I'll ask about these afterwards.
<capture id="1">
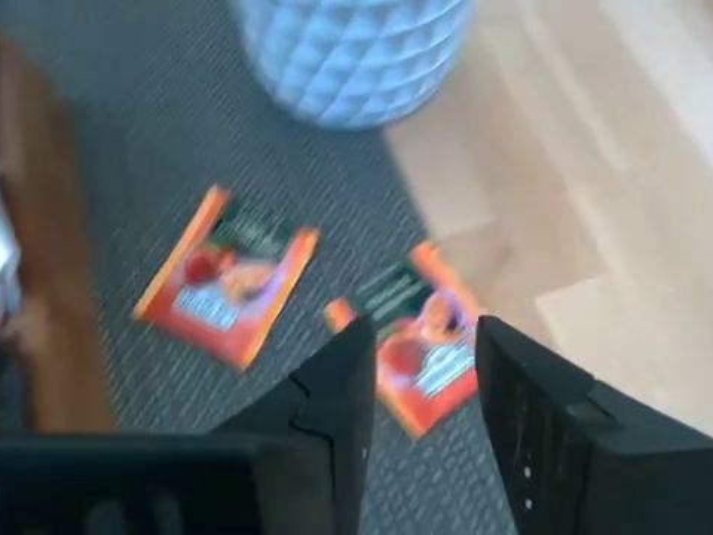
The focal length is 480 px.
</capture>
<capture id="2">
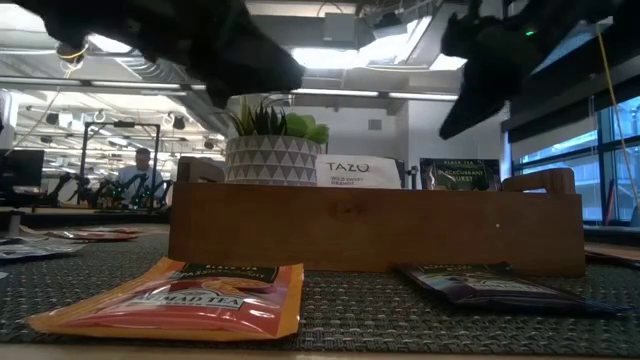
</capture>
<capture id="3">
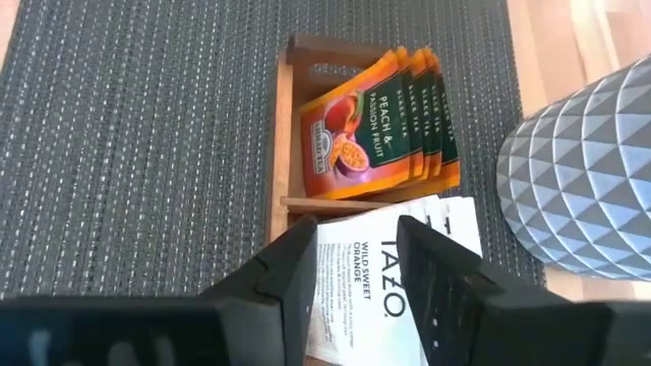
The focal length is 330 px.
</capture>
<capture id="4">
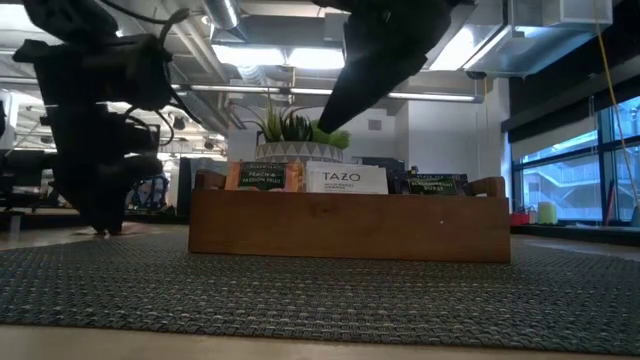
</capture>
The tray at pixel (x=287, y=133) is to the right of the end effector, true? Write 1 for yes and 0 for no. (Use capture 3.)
0
